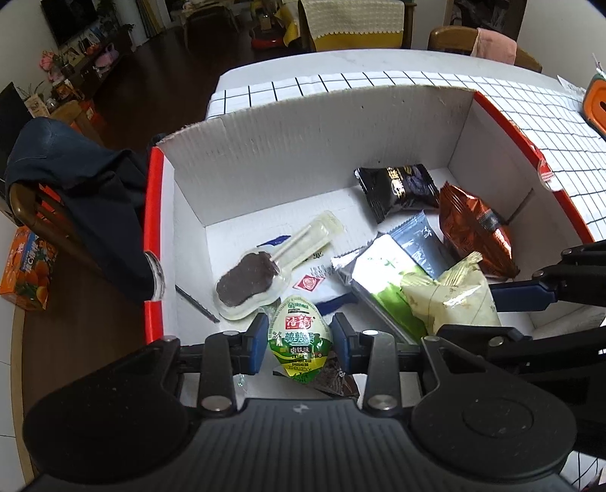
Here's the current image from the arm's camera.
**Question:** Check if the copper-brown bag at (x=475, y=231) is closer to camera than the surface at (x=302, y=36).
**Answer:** yep

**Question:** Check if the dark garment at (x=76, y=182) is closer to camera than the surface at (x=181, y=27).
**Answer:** yep

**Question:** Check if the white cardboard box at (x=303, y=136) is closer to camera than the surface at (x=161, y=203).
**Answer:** nope

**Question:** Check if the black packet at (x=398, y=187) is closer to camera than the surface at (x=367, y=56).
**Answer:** yep

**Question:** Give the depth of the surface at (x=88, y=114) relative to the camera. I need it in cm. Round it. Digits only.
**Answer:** 150

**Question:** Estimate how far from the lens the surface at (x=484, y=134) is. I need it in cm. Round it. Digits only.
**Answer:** 20

